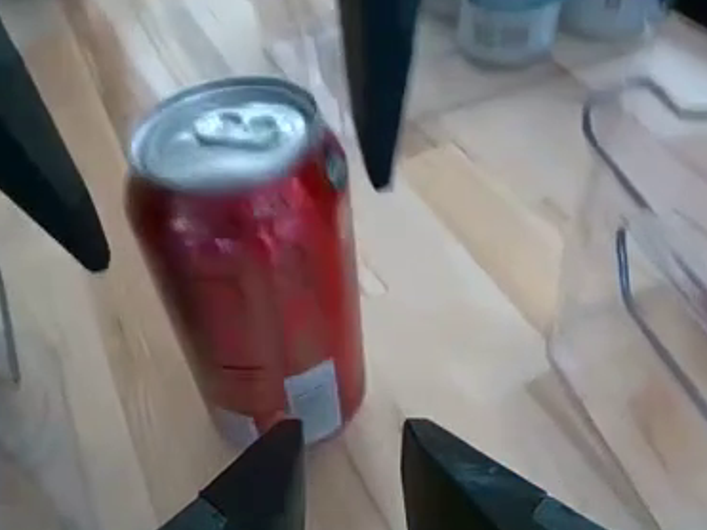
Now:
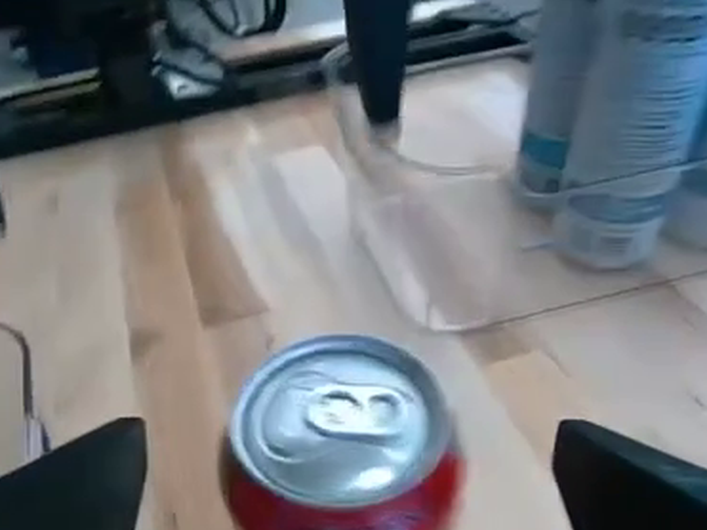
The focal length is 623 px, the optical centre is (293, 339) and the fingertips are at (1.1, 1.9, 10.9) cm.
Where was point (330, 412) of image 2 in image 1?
[217, 125]
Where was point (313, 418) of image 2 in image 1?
[202, 130]
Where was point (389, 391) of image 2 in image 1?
[270, 113]
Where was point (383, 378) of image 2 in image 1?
[267, 107]
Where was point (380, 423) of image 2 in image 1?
[261, 135]
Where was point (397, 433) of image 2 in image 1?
[282, 140]
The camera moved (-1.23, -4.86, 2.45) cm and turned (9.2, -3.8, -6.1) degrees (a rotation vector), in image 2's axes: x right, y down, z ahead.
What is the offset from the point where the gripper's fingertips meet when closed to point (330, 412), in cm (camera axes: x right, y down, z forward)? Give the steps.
In image 1: (217, 125)
Lens distortion: small
Without the rotation = (217, 125) rotated by (-9.2, 3.8, 6.1) degrees = (278, 228)
Shift in y = 228 - 412 = -184 px
Pixels from centre = 228 - 339 = -111 px
Depth = (focal length * move down - pixels from centre * move ahead) / shift = (623 * (-4.86) - (-111) * 2.45) / (-184) = (-3027.78 - (-271.95)) / (-184) = -2755.83 / (-184) = 15.0 cm
Right of the camera = (x - centre x) * depth / focal length = (330 - 293) * 15.0 / 623 = 0.9 cm
Down from the camera = (y - centre y) * depth / focal length = (412 - 339) * 15.0 / 623 = 1.8 cm
Offset = (right, down, depth) - fingertips = (0.9, 1.8, 15.0) - (1.1, 1.9, 10.9) = (-0.2, -0.1, 4.1) cm
Would the fingertips close on that exact spot? no
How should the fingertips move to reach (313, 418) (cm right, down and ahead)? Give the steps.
In image 1: (202, 130)
Lens distortion: small
Without the rotation = (202, 130) rotated by (-9.2, 3.8, 6.1) degrees = (263, 231)
Shift in y = 231 - 418 = -187 px
Pixels from centre = 231 - 339 = -108 px
Depth = (focal length * move down - pixels from centre * move ahead) / shift = (623 * (-4.86) - (-108) * 2.45) / (-187) = (-3027.78 - (-264.6)) / (-187) = -2763.18 / (-187) = 14.8 cm
Right of the camera = (x - centre x) * depth / focal length = (313 - 293) * 14.8 / 623 = 0.5 cm
Down from the camera = (y - centre y) * depth / focal length = (418 - 339) * 14.8 / 623 = 1.9 cm
Offset = (right, down, depth) - fingertips = (0.5, 1.9, 14.8) - (1.1, 1.9, 10.9) = (-0.6, 0.0, 3.9) cm
Would the fingertips close on that exact spot? no
